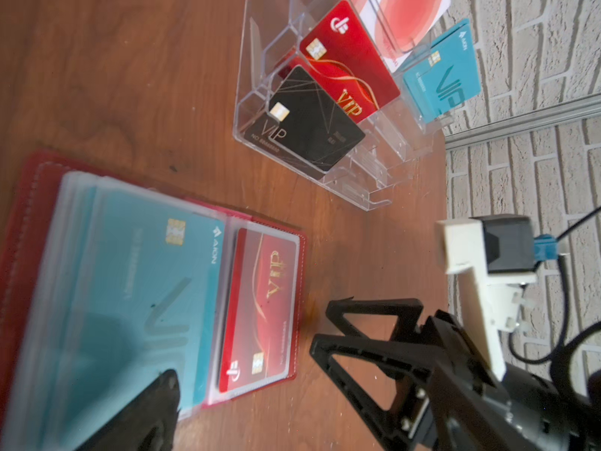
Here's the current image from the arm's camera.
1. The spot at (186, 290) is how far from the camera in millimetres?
Close to 118mm.
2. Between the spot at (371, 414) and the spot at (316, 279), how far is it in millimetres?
Just about 100mm.
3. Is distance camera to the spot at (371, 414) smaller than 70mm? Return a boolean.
false
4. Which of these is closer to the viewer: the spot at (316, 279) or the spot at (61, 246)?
That's the spot at (61, 246).
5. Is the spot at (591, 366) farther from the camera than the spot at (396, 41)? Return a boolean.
true
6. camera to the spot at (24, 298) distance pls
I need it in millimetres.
Its depth is about 91mm.
